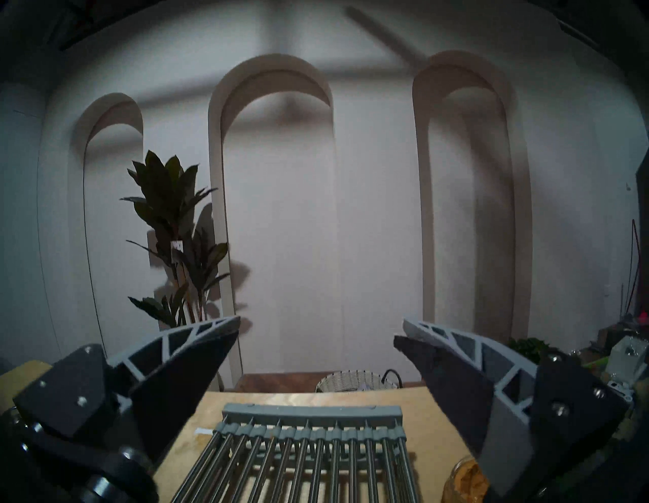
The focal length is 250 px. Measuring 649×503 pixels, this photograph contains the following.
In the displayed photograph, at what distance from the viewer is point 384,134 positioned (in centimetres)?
144.4

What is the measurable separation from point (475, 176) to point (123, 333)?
2.990 meters

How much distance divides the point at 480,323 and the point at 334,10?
244.0 cm

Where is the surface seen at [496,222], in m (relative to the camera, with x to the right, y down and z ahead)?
(1.259, -0.205, 1.655)

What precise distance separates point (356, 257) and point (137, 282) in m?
1.669

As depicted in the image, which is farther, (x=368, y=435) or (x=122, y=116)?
(x=122, y=116)

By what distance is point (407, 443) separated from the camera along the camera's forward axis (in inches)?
12.05

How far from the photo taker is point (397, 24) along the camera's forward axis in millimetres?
1387

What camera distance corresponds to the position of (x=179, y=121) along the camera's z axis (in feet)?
4.815

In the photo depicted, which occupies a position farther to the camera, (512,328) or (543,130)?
(512,328)

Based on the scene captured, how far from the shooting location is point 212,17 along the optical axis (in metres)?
1.406

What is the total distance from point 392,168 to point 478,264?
0.940m

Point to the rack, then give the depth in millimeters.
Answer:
(308, 452), 238 millimeters

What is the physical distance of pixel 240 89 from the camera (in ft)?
5.341

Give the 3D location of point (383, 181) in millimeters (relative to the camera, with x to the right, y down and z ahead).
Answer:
(375, -420, 1465)

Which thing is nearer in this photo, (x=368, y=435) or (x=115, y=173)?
(x=368, y=435)

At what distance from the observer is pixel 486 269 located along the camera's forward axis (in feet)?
5.522

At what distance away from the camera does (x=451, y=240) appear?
1.678 m
